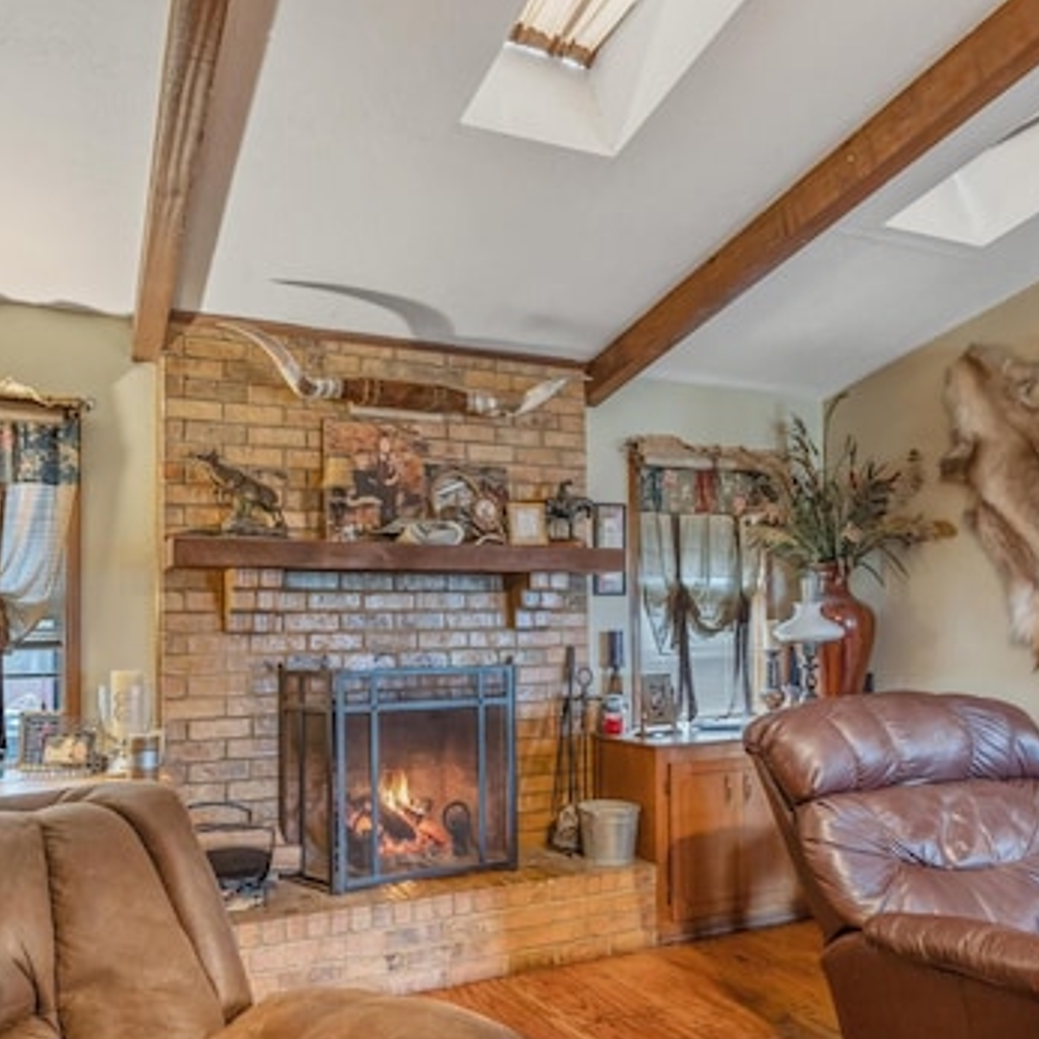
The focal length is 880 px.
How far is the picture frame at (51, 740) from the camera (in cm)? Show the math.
Opposite edges: (17, 740), (96, 740)
True size ≈ 26.7 cm
Size in the image = 96 − 17 = 79 px
Depth = focal length × true size ÷ size in the image = 880 × 26.7 ÷ 79 = 297.4 cm
